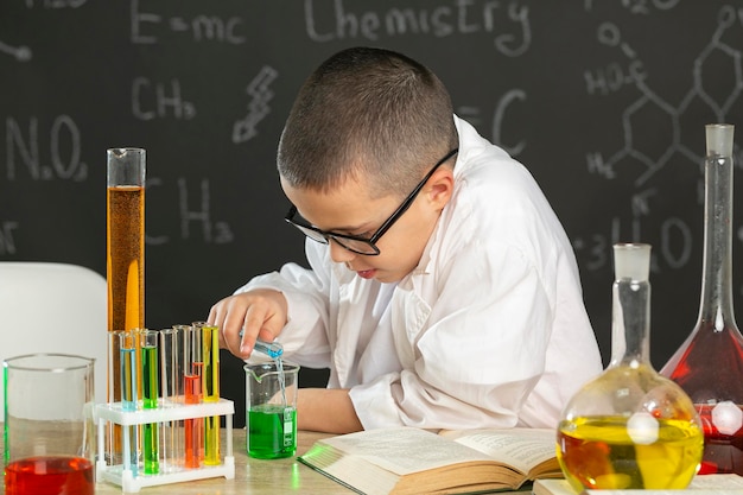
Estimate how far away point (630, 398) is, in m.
1.309
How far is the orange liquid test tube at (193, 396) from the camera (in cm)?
144.4
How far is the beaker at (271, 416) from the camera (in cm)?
152.0
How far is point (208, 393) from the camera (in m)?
1.451
